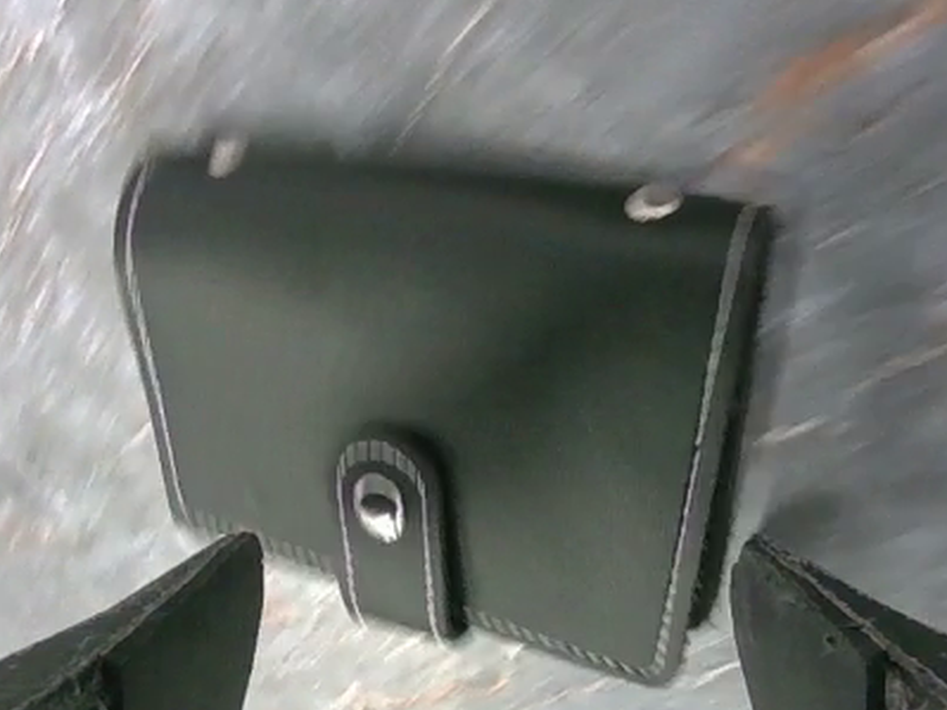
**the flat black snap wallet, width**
about 0.111 metres

